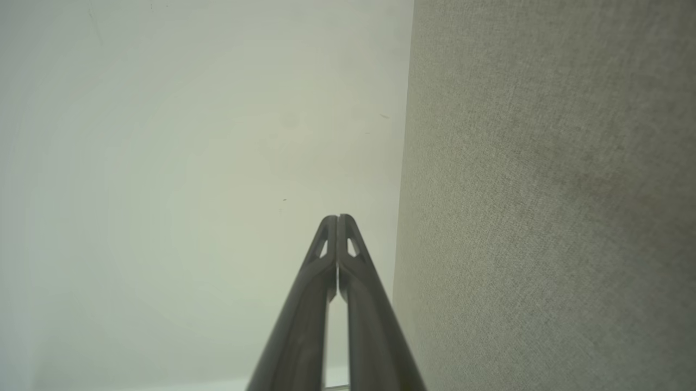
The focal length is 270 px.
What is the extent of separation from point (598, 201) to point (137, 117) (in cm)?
60.6

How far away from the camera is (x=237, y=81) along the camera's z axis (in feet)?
1.465

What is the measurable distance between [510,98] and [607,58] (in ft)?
0.223

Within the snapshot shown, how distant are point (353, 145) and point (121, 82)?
40.7cm

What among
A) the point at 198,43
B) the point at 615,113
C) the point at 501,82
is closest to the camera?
the point at 615,113

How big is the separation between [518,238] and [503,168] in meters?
0.053

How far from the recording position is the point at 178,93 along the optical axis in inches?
17.35

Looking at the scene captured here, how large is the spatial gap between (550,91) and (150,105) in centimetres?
55.3

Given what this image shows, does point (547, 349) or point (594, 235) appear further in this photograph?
point (547, 349)

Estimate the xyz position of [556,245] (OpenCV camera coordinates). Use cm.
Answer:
(12.2, 1.8, 15.6)

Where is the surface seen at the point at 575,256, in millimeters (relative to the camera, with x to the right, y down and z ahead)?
(124, 23, 145)

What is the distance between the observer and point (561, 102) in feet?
0.473

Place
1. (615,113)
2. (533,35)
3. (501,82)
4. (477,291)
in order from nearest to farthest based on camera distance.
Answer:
(615,113), (533,35), (501,82), (477,291)

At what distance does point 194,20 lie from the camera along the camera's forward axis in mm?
402

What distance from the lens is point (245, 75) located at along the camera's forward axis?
0.446 m

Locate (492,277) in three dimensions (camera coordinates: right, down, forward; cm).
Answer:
(11.9, 5.2, 22.2)

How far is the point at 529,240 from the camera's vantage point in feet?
0.582

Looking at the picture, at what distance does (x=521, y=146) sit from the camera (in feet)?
0.582

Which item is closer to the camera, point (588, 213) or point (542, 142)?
point (588, 213)

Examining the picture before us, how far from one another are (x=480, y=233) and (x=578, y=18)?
15.6 cm

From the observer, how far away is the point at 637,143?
0.357ft

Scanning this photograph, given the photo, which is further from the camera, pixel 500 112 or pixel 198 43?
pixel 198 43

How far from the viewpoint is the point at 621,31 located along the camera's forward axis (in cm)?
10.9
